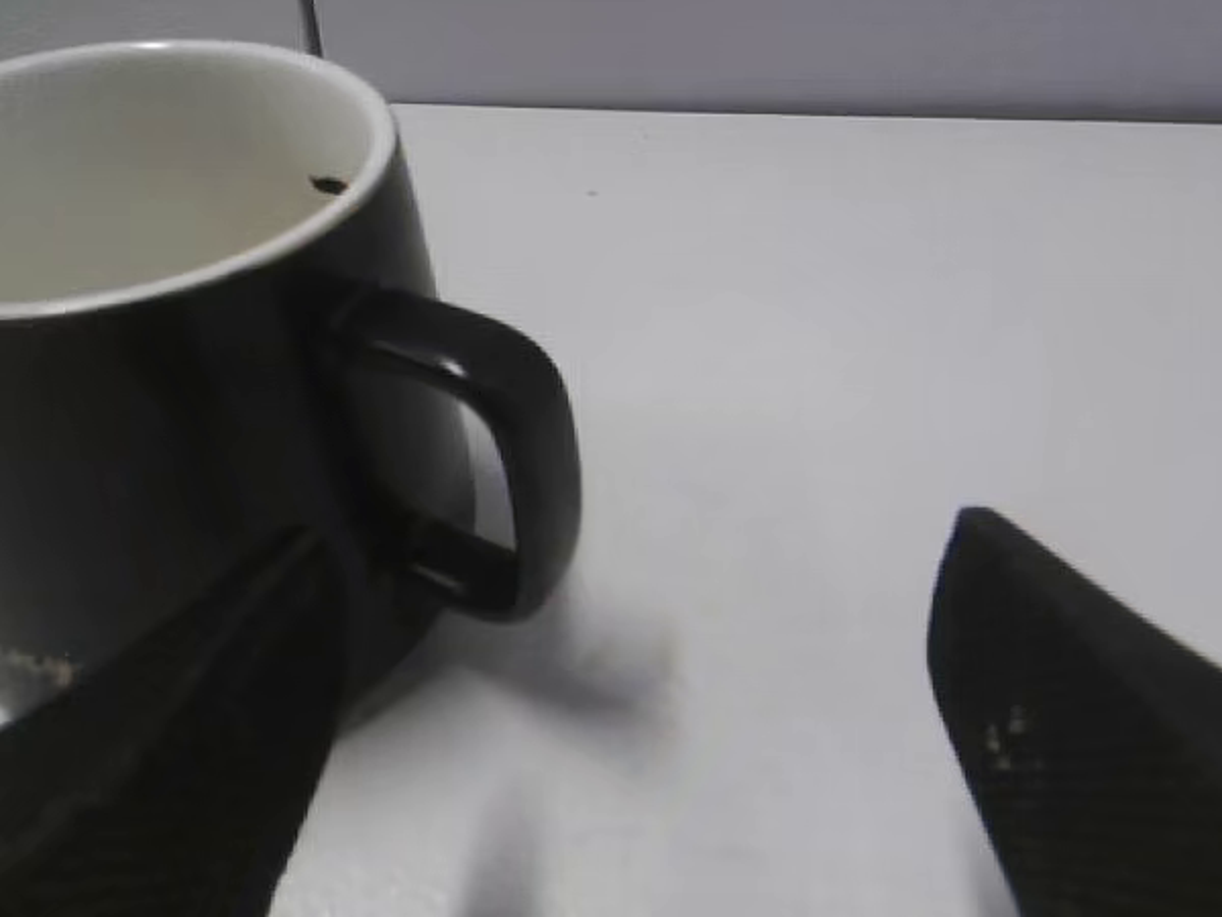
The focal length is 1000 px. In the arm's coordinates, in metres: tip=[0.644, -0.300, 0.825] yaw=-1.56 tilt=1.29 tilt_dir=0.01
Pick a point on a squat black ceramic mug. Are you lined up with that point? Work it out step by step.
Squat black ceramic mug: at (237, 365)
Going straight down, the gripper lands at: (644, 810)
Error right in the image ≈ -0.049 m
Error up in the image ≈ 0.018 m
Image right, in the arm's axes = (cos(yaw), sin(yaw)) = (cos(-1.56), sin(-1.56)) = (0.011, -1.000)
Image up, in the arm's axes = (-sin(yaw), cos(yaw)) = (1.000, 0.011)
Move = error right · image right + error up · image up = -0.049 · (0.011, -1.000) + 0.018 · (1.000, 0.011) = (0.017, 0.049) m
New position = tip + move = (0.644, -0.300) + (0.017, 0.049) = (0.661, -0.251) m
Length of the move = √(0.017² + 0.049²) = 0.052 m
Lined up (within 0.02 m)? 0.052 ≥ 0.02, so no
